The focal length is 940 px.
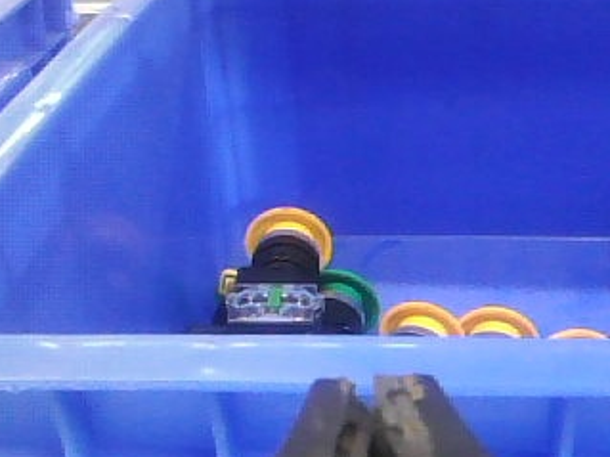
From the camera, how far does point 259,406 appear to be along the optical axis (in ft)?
0.587

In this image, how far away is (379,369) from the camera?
0.174m

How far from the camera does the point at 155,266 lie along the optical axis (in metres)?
0.375

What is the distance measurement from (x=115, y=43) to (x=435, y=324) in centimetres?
17.1

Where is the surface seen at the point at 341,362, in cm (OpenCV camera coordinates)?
(0.7, 2.5, 17.4)

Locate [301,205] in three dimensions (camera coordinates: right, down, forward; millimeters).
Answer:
(-2, -12, 504)

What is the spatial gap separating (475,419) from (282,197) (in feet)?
1.095

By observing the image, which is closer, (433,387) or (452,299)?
(433,387)

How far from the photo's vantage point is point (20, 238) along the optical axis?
0.259 meters

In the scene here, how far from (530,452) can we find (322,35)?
1.021 ft

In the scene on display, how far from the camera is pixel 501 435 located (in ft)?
0.582

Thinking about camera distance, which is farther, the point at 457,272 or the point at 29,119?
the point at 457,272

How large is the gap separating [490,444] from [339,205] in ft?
1.072

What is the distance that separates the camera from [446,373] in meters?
0.168

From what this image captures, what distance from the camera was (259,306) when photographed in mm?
363

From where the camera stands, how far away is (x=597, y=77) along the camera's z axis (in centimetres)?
45.1

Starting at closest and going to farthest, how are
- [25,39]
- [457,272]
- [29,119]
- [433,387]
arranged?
1. [433,387]
2. [29,119]
3. [25,39]
4. [457,272]

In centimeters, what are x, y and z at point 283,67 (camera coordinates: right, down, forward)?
(-1.0, -8.0, 46.7)

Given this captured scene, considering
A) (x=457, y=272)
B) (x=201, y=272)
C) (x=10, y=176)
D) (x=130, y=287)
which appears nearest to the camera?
(x=10, y=176)

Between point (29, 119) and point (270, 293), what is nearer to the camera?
point (29, 119)

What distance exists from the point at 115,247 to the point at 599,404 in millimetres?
205

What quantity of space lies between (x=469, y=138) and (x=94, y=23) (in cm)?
20.6

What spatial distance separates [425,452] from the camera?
101 mm
